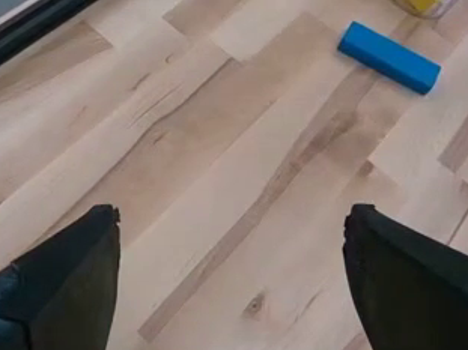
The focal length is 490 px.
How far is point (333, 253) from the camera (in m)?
0.360
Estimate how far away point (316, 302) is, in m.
0.342
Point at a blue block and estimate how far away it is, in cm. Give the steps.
Pixel: (367, 45)
Edges: (345, 35), (434, 82)
Apparent size = √((434 − 345)² + (82 − 35)²) = 101 px
Real size ≈ 8.8 cm
Depth = focal length × real size / apparent size = 490 × 8.8 / 101 = 42.7 cm
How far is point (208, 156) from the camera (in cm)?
38.6
